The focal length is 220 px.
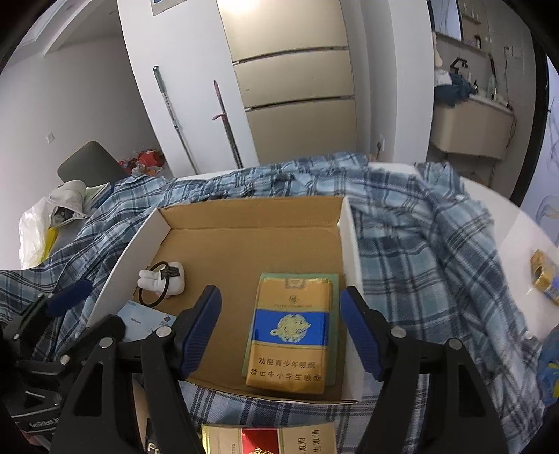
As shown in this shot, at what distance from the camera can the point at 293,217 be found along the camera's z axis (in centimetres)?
23.3

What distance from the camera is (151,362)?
0.05 m

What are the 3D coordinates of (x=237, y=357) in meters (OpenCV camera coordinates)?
(-0.033, 0.099, 0.148)

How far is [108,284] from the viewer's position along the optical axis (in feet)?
0.56

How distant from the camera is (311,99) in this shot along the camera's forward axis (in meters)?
0.84

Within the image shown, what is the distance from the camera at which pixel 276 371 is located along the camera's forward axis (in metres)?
0.12

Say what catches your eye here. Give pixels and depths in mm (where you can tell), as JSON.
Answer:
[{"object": "small gold box", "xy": [543, 276]}, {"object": "plastic bag", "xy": [35, 227]}, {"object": "cloth", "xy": [419, 251], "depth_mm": 181}]

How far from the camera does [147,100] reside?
1.21 meters

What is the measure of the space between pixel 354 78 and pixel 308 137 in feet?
2.23

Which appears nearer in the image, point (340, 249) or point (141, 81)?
point (340, 249)

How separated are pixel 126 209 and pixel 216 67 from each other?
4.321ft

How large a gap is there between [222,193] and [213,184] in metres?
0.03

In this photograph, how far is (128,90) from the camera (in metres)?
2.02

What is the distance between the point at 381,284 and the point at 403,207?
9.7 centimetres

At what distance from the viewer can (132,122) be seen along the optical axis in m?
2.28

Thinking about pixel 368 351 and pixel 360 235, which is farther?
pixel 360 235

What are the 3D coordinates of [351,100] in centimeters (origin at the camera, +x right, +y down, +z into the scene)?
(33.3, -60.5, 80.6)

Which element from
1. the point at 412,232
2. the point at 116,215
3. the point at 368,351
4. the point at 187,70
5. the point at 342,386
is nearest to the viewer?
the point at 368,351
